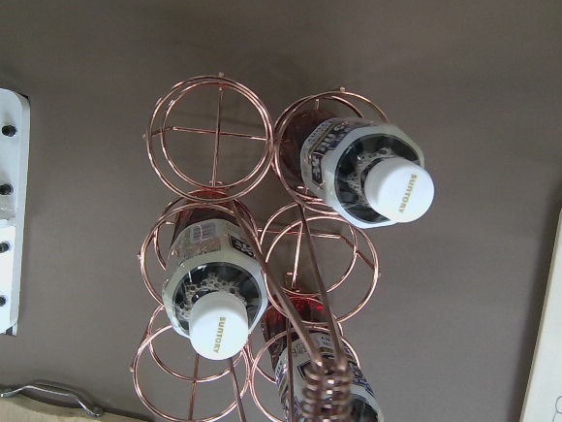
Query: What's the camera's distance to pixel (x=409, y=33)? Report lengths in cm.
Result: 41.2 cm.
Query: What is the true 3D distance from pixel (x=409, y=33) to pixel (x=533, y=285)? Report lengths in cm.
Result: 27.0 cm.
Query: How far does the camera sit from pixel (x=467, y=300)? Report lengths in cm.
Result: 44.8 cm.
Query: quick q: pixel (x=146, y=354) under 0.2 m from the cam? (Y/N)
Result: N.
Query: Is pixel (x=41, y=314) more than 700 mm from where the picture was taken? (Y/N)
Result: N.
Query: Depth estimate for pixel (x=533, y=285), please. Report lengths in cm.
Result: 44.0 cm.
